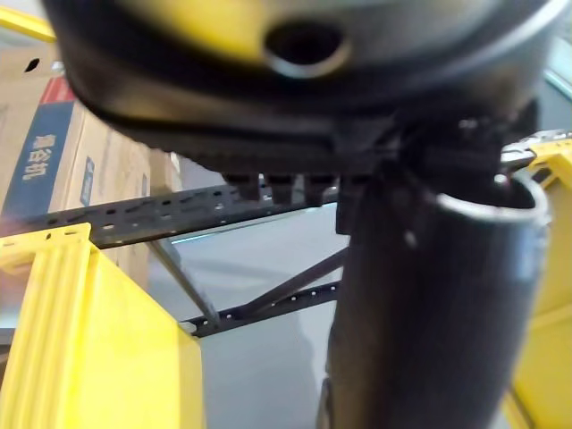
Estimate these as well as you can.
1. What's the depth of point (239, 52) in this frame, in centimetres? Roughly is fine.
I'd estimate 4cm.
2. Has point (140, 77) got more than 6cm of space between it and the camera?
no
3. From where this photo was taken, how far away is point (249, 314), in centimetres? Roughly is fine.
Somewhere near 68cm.
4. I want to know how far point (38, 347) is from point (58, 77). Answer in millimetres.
roughly 741mm
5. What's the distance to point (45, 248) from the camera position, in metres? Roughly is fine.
Close to 0.26m.
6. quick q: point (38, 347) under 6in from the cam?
no
